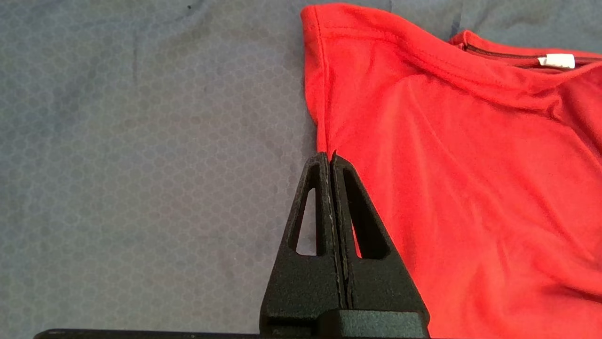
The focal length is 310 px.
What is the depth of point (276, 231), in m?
0.222
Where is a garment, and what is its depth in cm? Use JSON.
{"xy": [447, 165], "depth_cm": 23.8}
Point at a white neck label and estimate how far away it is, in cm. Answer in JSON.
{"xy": [557, 60], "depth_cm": 26.0}
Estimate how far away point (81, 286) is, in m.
0.188
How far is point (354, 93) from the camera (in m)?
0.224
